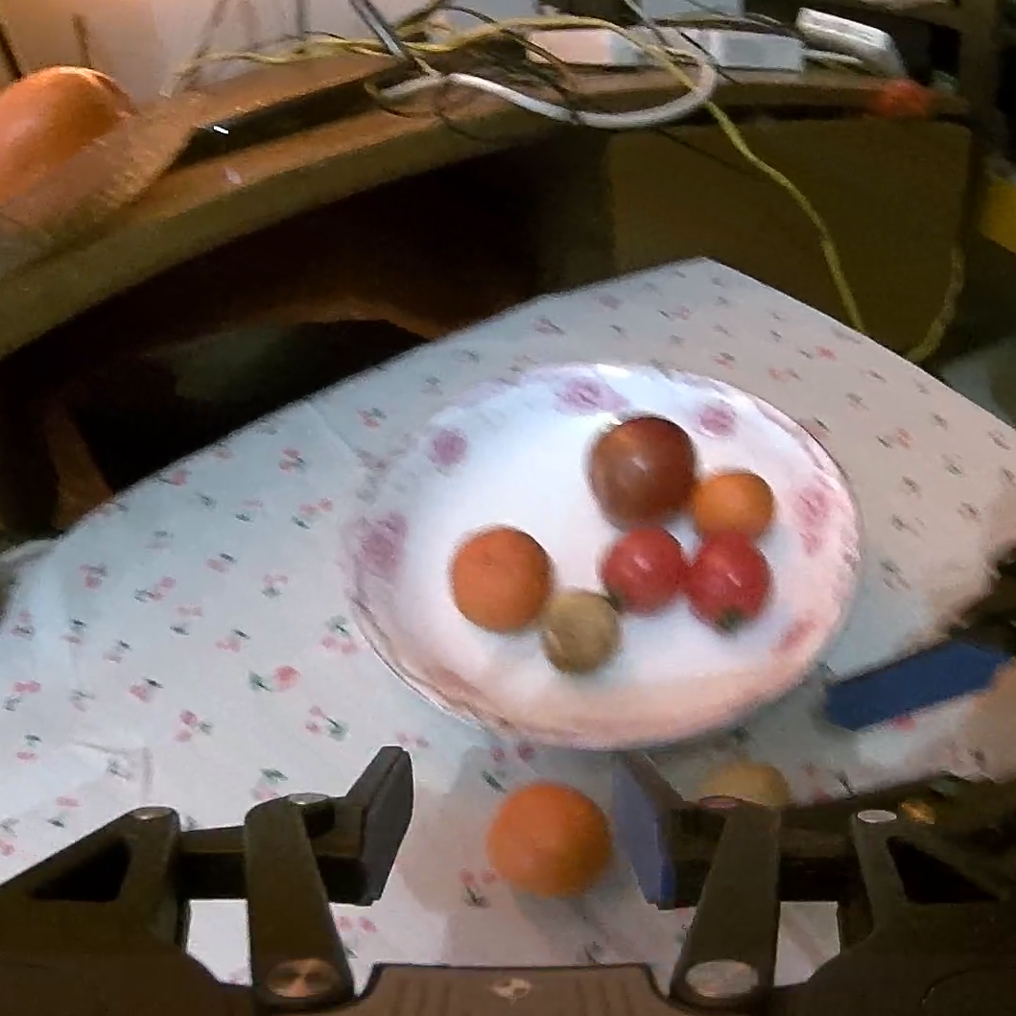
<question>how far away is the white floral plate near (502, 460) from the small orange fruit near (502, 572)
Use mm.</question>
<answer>81 millimetres</answer>
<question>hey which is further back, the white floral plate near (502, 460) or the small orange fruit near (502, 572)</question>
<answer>the white floral plate</answer>
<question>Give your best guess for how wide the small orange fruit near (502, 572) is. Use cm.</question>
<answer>3.4 centimetres</answer>
